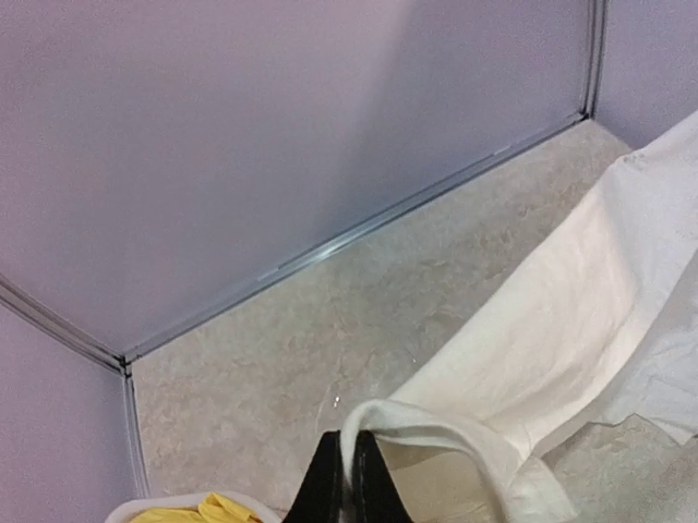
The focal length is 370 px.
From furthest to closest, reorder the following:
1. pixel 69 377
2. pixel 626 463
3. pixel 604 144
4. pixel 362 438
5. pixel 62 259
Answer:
pixel 604 144
pixel 69 377
pixel 62 259
pixel 626 463
pixel 362 438

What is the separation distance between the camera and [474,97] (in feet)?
1.89

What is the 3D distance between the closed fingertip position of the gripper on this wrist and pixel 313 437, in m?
0.43

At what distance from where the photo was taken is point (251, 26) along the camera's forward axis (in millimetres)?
376

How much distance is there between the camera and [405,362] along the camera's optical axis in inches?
19.81

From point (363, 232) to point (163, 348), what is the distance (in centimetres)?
44.0

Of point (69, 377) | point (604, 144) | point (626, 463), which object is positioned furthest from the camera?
point (604, 144)

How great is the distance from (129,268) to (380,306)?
412 mm

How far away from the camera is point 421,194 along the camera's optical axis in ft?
2.21

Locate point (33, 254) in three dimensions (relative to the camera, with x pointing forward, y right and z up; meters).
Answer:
(0.437, -0.488, 0.003)

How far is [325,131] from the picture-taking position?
52.1 cm

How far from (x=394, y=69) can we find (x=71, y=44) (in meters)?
0.43

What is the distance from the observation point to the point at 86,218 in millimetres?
449

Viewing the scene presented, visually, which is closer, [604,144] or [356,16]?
[356,16]

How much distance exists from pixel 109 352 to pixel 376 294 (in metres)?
0.56

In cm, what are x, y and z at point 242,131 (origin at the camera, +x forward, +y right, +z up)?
(47.1, -14.0, 16.9)

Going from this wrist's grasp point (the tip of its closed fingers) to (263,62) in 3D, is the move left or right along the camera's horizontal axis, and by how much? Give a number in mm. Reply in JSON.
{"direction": "left", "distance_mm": 104}

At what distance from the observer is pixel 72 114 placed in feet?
1.14

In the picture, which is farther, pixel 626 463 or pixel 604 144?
pixel 604 144

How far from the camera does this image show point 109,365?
0.65 m

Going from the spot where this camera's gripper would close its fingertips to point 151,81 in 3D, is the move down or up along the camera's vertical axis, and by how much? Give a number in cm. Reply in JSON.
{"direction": "up", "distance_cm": 26.3}

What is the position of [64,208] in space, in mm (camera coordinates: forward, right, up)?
(422, -400, 68)

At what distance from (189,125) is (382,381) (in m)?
0.43

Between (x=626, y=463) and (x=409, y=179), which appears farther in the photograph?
(x=409, y=179)

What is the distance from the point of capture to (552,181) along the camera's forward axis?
60.5 cm

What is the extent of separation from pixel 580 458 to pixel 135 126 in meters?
0.70

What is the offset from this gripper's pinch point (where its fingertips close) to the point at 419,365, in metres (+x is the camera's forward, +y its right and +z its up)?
(0.401, 0.101, -0.099)
